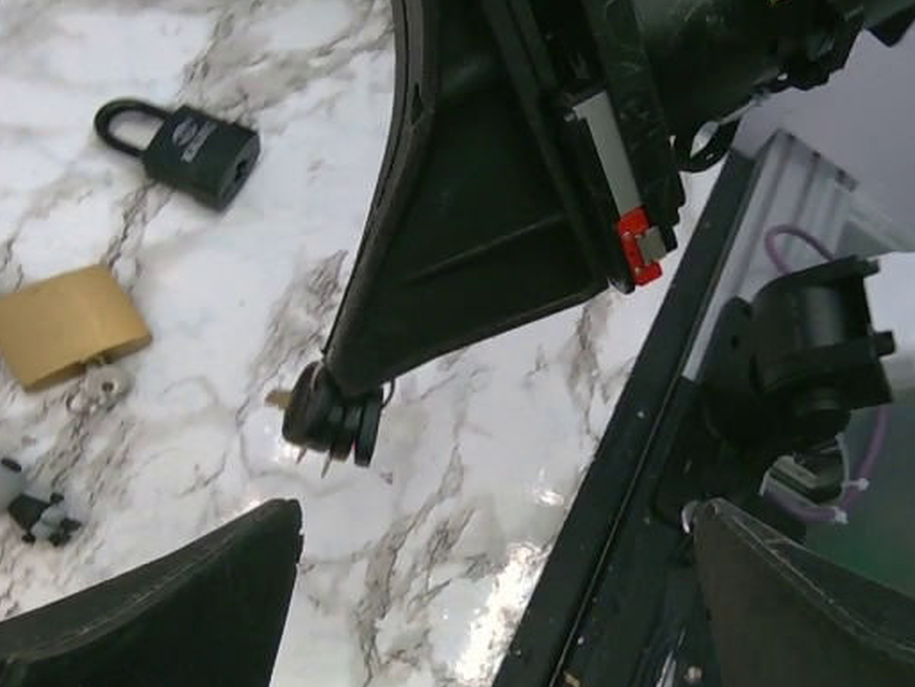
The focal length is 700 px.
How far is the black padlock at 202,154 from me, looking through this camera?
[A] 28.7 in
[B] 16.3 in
[B] 16.3 in
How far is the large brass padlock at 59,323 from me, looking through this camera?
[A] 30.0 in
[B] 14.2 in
[B] 14.2 in
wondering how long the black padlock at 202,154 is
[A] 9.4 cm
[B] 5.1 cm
[A] 9.4 cm
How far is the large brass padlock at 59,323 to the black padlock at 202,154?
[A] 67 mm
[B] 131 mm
[B] 131 mm
